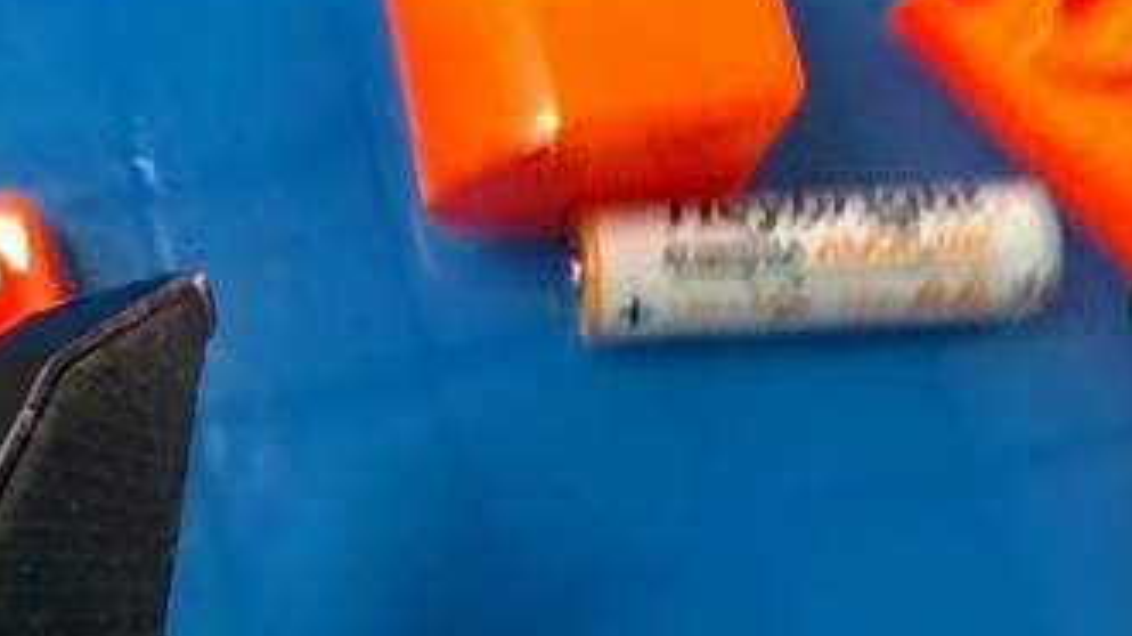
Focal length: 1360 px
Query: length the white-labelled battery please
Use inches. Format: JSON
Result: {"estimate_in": 1.9}
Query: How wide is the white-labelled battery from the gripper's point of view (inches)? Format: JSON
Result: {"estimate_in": 0.6}
